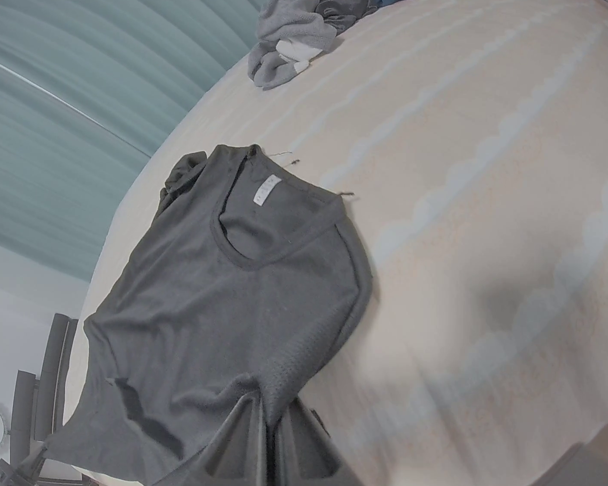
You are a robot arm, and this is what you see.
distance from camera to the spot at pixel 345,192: 16.2 centimeters
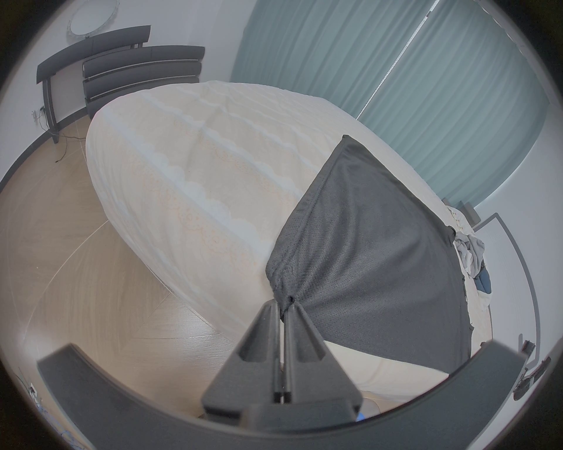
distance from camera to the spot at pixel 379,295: 13.2 centimeters
